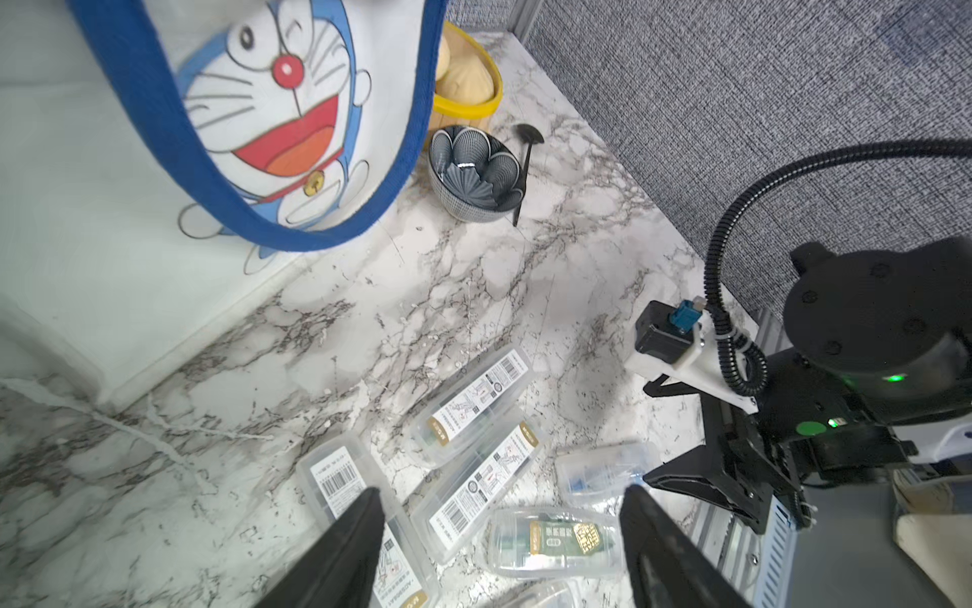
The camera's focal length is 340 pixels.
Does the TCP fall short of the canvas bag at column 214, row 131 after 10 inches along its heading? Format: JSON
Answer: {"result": false}
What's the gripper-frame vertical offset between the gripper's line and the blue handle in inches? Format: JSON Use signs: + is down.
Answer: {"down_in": -4.4}
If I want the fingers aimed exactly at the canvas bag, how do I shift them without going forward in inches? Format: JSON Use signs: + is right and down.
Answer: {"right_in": -5.2, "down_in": -3.4}
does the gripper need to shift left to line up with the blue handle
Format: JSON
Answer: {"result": true}
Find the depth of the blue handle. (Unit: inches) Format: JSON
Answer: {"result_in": 3.7}
